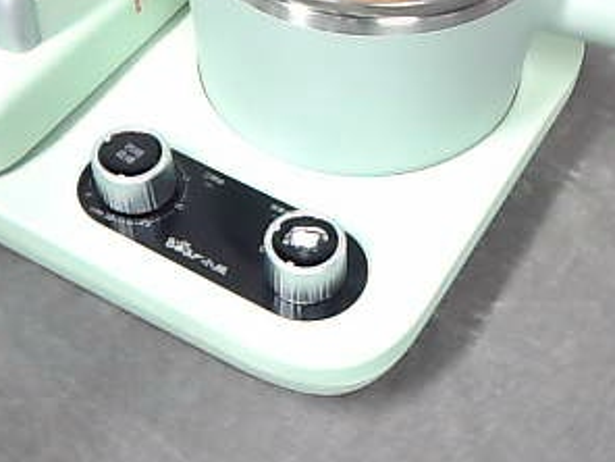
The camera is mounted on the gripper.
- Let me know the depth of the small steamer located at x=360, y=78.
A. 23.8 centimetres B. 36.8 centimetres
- B.
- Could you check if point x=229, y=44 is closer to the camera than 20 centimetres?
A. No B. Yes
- A.
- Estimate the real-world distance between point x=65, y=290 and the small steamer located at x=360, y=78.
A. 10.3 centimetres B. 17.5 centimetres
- B.
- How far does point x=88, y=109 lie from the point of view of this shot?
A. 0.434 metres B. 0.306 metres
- A.
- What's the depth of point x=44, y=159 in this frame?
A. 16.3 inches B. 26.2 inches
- A.
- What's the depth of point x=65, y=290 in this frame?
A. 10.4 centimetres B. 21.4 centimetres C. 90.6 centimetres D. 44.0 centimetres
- D.
